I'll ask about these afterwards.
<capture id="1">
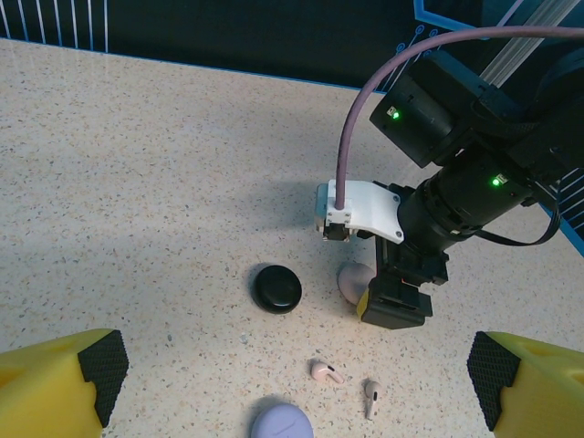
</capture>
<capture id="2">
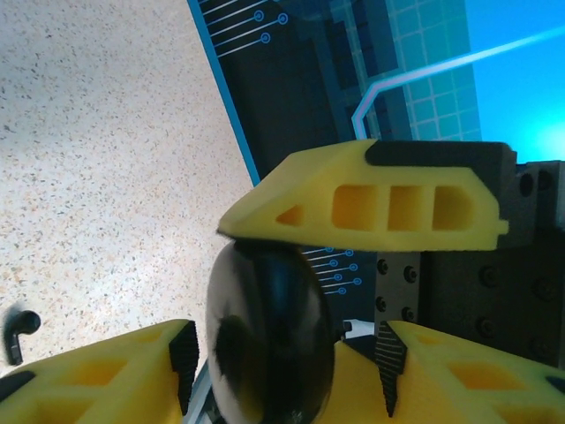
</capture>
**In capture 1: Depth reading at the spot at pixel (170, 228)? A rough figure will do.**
36 centimeters

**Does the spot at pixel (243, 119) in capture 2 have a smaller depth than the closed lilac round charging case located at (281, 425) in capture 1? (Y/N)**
N

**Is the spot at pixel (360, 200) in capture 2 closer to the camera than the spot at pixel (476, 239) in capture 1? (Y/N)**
Y

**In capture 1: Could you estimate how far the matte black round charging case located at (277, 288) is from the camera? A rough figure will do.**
34 centimeters

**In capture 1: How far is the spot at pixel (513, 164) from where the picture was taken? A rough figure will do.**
24 centimeters

